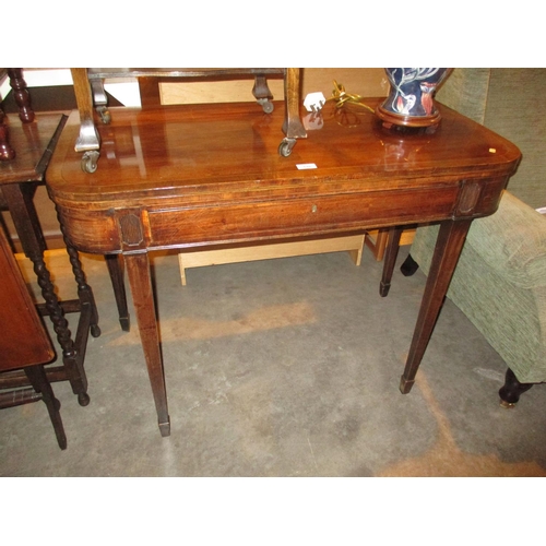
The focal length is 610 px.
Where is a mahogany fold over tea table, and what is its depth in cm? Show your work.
Location: (273, 194)
Endpoints: (54, 198), (502, 188)
Size in pixels = sqrt((502 - 54)**2 + (198 - 188)**2) = 448 px
Real size ~ 88.9 cm
Distance from the camera = focal length * real size / size in pixels = 610 * 88.9 / 448 = 121.0 cm
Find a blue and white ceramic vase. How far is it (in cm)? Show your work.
Location: (412, 96)
Endpoints: (389, 122), (443, 68)
Size in pixels = sqrt((443 - 389)**2 + (122 - 68)**2) = 76 px
Real size ~ 16.9 cm
Distance from the camera = focal length * real size / size in pixels = 610 * 16.9 / 76 = 135.6 cm
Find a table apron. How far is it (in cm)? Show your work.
Location: (273, 216)
Endpoints: (67, 233), (499, 197)
Size in pixels = sqrt((499 - 67)**2 + (233 - 197)**2) = 433 px
Real size ~ 84.5 cm
Distance from the camera = focal length * real size / size in pixels = 610 * 84.5 / 433 = 119.0 cm
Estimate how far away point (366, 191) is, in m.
1.21
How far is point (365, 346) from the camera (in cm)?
180.4
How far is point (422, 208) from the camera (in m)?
1.27
